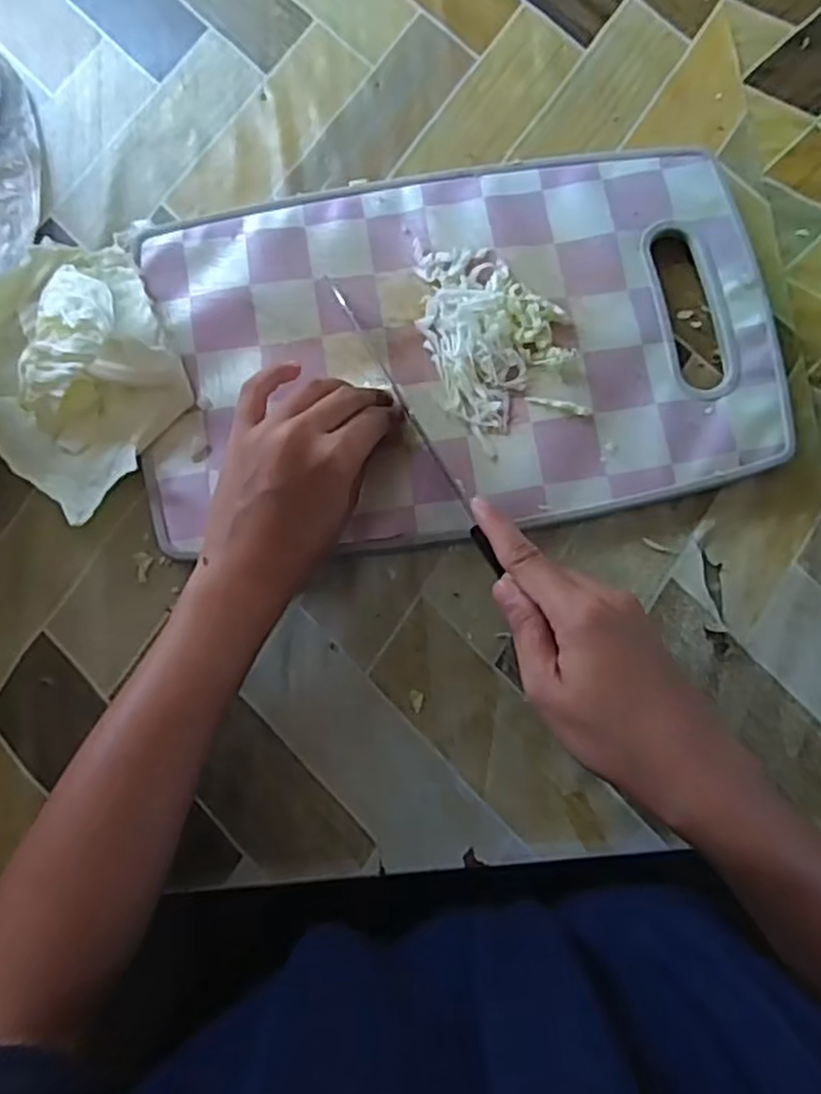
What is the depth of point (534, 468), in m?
0.417
